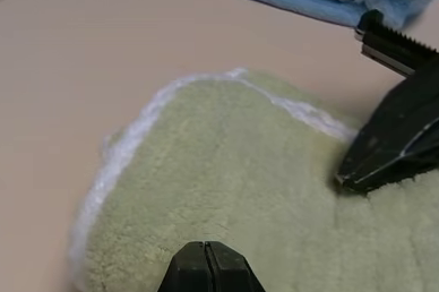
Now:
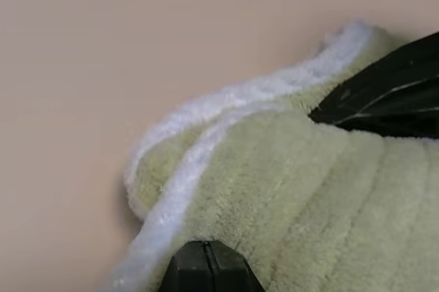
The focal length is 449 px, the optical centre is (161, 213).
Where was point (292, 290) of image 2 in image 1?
hidden
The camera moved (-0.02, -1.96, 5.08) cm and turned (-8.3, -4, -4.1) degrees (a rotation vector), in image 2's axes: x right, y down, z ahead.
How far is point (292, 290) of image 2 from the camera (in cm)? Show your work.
Match in image 1: hidden, so can't triangulate
Depth ≈ 16.0 cm
